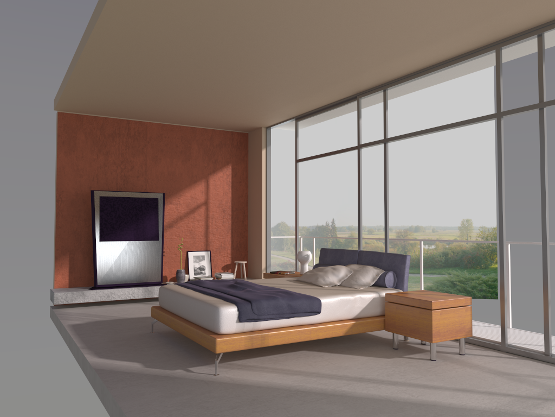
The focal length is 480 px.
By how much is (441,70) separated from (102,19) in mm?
3738

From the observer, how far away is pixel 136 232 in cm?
801

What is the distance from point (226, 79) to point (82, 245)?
3886 mm

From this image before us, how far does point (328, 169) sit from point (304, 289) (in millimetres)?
20882

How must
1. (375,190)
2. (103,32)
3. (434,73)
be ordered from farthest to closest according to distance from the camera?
(375,190)
(434,73)
(103,32)

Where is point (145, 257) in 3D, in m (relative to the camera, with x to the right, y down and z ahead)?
(-2.21, 0.81, 8.05)

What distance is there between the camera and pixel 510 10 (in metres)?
4.24

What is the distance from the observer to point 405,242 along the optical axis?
82.1 ft

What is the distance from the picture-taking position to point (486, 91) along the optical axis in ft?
81.0

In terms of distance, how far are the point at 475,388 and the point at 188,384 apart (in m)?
2.25

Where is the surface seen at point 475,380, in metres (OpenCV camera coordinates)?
(1.61, 1.40, 3.91)

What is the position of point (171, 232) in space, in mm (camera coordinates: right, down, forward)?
(-1930, 439, 8756)

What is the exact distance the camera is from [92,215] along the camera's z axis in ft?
25.3

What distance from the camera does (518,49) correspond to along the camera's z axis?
5.17 m

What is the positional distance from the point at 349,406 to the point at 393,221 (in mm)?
22545

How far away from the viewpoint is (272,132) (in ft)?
86.6

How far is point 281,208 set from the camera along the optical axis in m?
26.2

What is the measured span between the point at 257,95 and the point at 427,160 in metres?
19.8

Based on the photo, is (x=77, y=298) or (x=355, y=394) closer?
(x=355, y=394)

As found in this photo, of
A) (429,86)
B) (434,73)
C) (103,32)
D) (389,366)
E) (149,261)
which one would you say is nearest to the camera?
(389,366)

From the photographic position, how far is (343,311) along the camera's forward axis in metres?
4.83

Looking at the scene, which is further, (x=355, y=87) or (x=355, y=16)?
(x=355, y=87)

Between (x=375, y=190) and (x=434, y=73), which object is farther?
(x=375, y=190)
